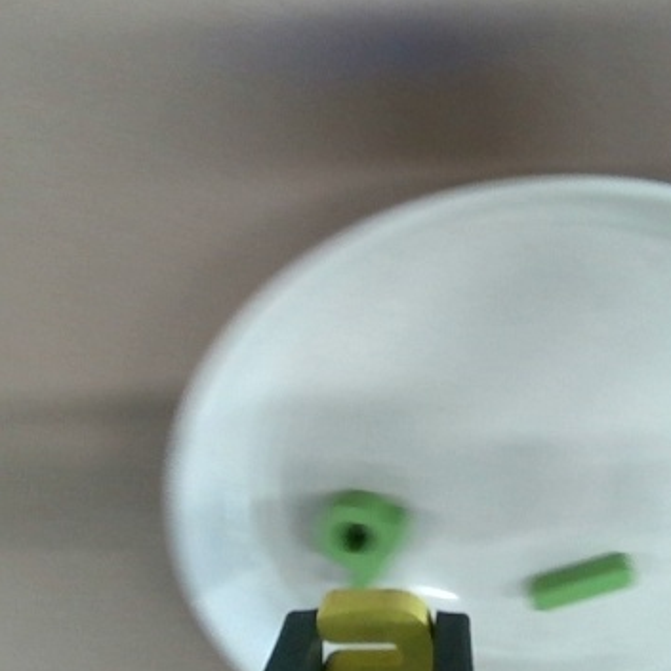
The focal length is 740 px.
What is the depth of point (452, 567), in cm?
22.3
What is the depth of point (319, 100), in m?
0.17
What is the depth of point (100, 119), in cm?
17.0
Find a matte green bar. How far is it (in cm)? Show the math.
Position in the image: (605, 574)
Edge pixels: (533, 595), (630, 566)
Span in pixels = √((630 - 533)² + (595 - 566)²) = 101 px
True span ≈ 3.0 cm
Depth = focal length × true span / span in pixels = 740 × 3.0 / 101 = 22.0 cm
